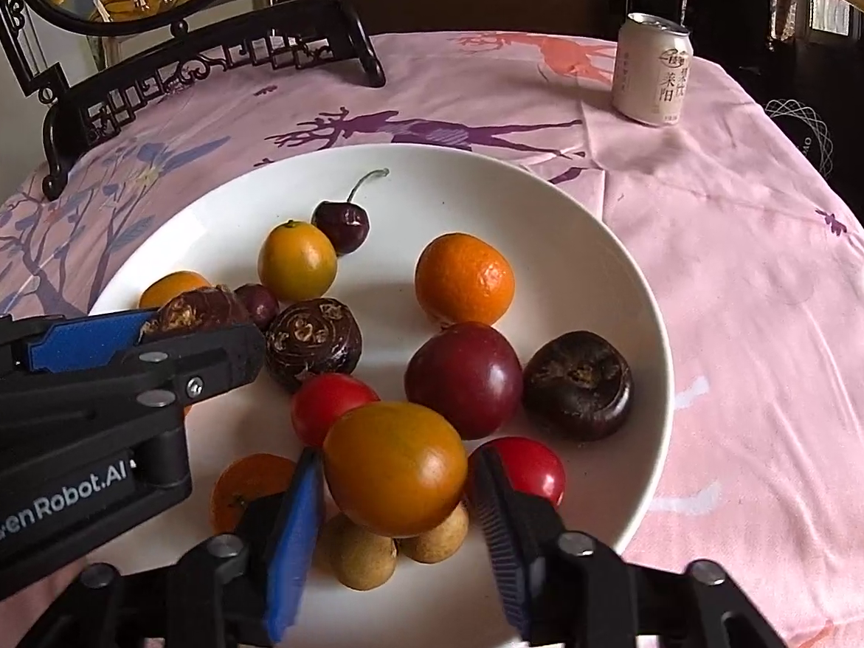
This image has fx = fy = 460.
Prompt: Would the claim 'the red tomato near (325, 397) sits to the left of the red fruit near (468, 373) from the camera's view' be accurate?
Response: Yes.

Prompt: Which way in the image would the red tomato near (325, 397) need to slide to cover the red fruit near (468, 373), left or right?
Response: Right.

